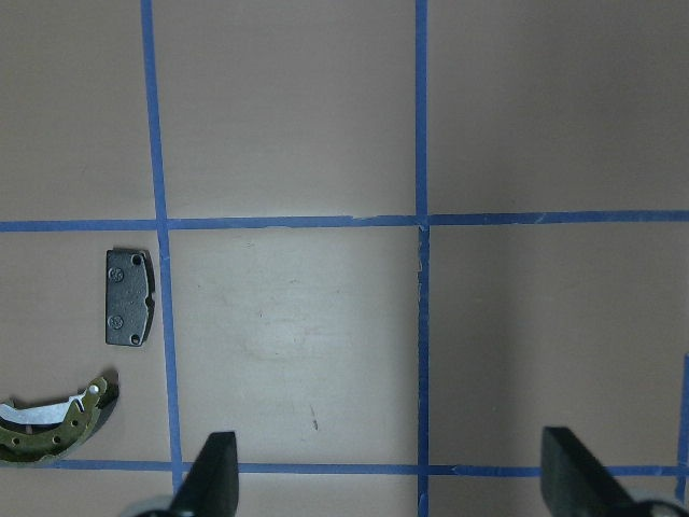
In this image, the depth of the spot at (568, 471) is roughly 12 centimetres.
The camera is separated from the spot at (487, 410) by 47 centimetres.
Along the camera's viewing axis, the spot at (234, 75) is 43 centimetres out.
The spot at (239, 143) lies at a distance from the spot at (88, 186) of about 14 centimetres.
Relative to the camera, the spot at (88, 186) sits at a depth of 46 centimetres.
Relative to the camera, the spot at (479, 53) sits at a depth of 42 centimetres.
